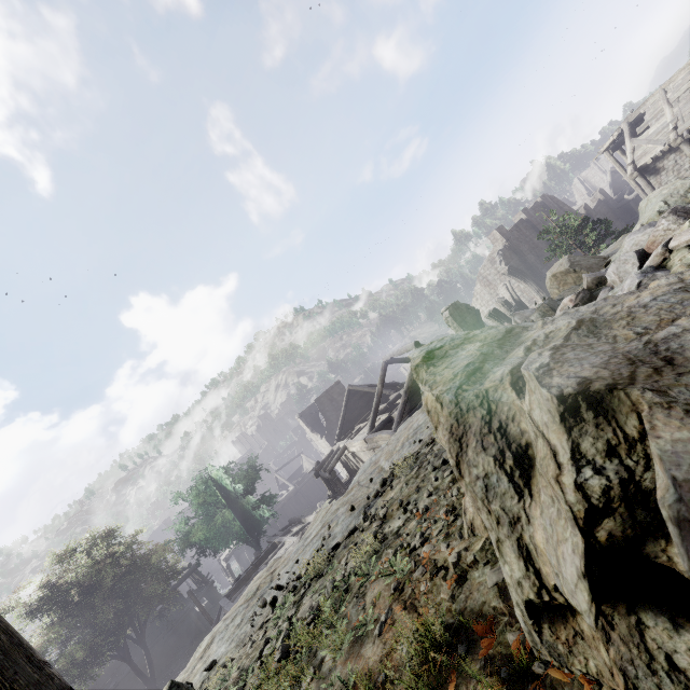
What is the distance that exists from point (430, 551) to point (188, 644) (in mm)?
41282

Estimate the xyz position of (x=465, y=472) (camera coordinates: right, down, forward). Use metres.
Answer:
(0.62, 0.66, 1.78)

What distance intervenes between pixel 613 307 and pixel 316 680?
3583mm

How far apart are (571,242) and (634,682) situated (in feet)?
85.5

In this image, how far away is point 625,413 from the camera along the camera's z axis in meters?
1.11

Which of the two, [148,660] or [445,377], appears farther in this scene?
[148,660]

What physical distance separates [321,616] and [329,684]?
986mm

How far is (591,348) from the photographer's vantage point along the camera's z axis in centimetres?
146

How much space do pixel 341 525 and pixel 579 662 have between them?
4.77m

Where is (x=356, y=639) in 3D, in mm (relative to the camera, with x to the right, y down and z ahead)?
(90, 2347, 2746)

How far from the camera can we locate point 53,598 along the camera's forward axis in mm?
22422

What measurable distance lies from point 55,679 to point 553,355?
228 centimetres

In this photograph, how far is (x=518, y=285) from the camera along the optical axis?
36.0 metres

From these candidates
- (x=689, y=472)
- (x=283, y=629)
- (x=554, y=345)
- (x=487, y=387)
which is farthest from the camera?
(x=283, y=629)

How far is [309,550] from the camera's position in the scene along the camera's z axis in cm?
581

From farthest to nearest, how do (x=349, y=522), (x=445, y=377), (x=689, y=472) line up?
(x=349, y=522), (x=445, y=377), (x=689, y=472)

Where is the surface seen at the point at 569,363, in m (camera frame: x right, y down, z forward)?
(0.89, 0.07, 1.37)

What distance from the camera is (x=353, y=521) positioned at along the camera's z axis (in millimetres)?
5660

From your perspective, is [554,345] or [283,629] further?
[283,629]

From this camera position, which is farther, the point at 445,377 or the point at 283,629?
the point at 283,629

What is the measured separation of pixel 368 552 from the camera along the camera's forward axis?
12.2 ft

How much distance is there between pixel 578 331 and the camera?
207 centimetres

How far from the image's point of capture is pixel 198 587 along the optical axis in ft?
122
